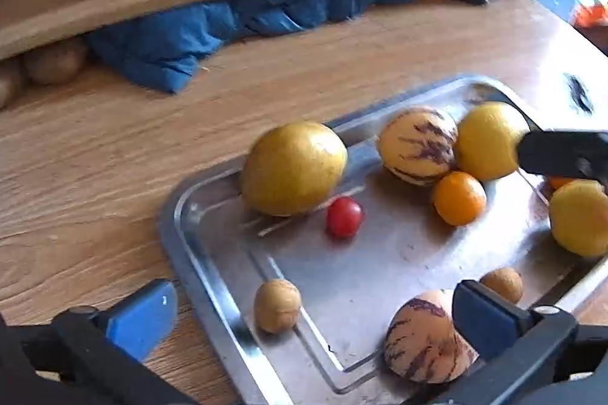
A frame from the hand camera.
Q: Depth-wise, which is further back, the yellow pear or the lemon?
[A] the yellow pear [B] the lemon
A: B
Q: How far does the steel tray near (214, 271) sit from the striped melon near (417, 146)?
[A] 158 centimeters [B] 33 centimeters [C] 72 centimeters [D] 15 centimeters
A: D
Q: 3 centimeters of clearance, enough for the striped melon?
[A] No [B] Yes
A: A
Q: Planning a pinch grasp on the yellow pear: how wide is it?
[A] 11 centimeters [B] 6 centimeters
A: B
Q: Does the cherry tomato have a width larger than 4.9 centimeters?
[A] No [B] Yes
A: A
